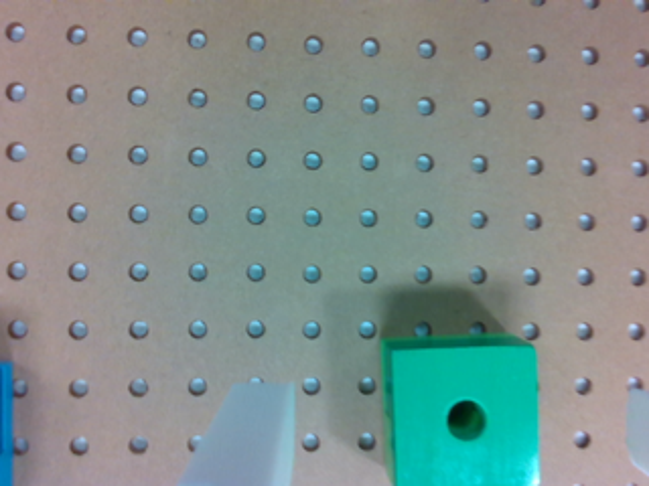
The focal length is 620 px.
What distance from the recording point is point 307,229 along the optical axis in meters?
0.28

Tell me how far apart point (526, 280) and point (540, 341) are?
0.095ft

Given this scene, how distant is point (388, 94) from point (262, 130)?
0.192ft

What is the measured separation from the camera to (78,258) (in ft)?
0.89

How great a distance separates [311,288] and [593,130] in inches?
5.85

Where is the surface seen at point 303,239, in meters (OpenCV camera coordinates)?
(-0.010, -0.001, 0.278)

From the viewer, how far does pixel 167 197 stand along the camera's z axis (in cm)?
27.3

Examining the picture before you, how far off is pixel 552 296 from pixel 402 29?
140 mm

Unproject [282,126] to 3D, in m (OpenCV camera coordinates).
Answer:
(-0.019, -0.051, 0.276)

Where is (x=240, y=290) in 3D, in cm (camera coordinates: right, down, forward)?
(-3.8, 2.2, 27.6)

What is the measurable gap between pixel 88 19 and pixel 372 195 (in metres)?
0.14

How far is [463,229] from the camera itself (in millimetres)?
284

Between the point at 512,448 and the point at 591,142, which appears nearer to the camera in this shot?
the point at 512,448

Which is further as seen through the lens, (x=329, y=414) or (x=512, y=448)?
(x=329, y=414)

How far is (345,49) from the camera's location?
0.28 metres

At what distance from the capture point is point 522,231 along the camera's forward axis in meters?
0.29

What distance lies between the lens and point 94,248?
10.66 inches

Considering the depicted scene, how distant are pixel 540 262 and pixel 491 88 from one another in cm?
8.3

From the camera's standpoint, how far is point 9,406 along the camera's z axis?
267 mm

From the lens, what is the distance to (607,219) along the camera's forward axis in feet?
0.95
